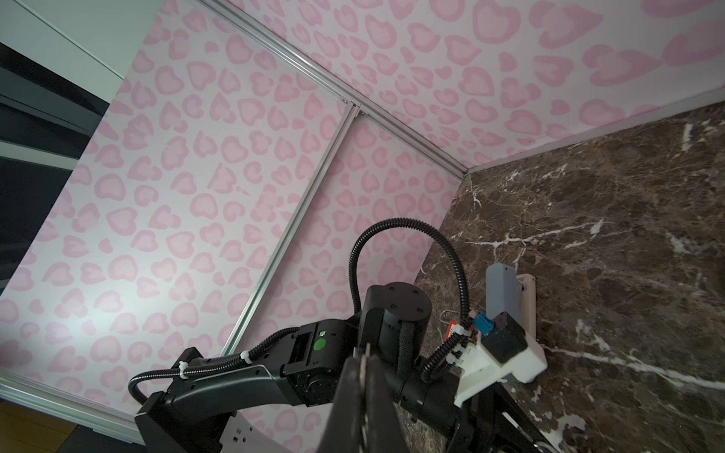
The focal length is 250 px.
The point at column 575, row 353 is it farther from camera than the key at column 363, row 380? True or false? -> True.
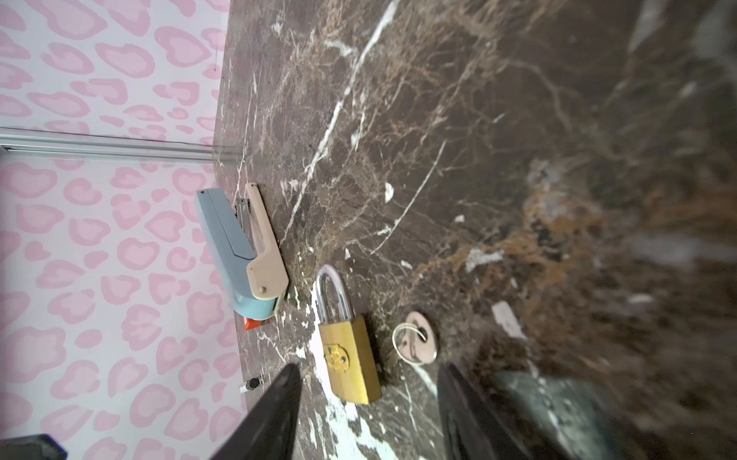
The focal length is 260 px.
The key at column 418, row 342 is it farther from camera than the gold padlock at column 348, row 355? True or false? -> False.
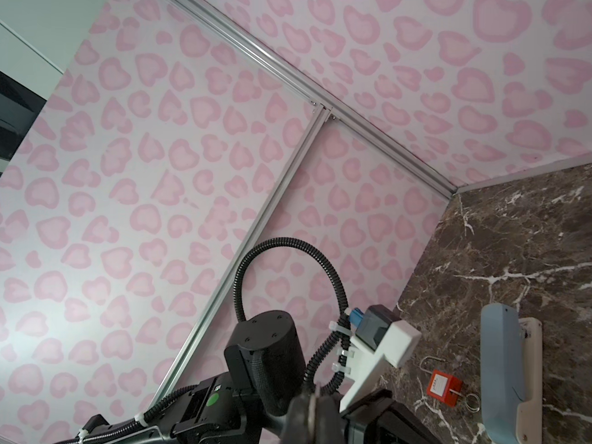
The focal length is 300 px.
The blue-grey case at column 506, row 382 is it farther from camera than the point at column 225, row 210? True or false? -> False.
